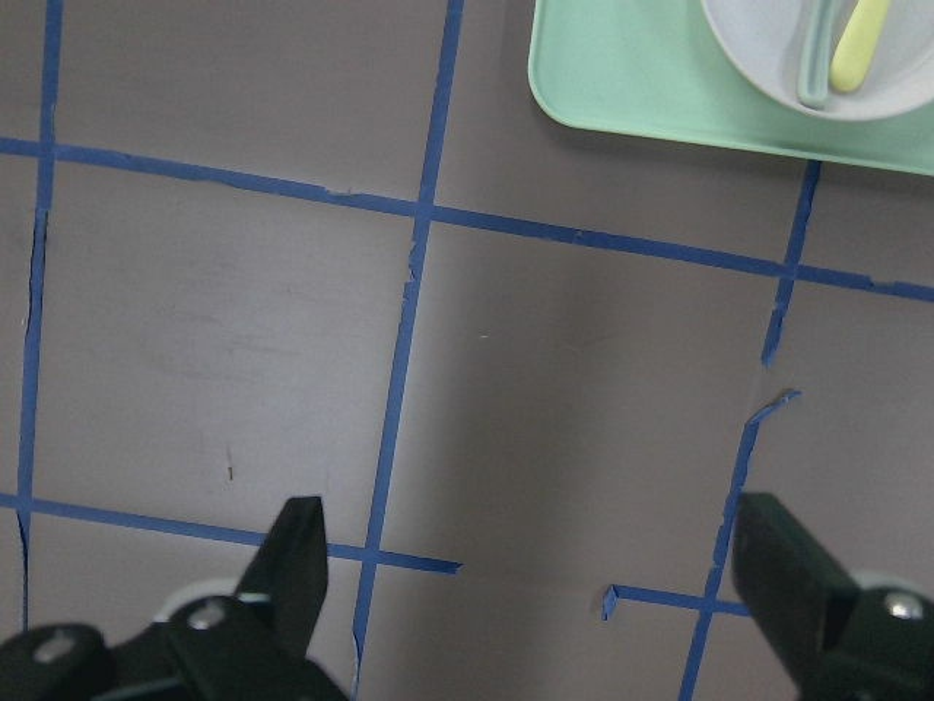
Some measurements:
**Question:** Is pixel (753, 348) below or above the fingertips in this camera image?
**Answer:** above

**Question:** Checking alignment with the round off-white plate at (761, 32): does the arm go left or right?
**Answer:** right

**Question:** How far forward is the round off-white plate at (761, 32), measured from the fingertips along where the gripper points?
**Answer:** 29.9 centimeters

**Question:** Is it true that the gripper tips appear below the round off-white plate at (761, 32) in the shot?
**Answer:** yes

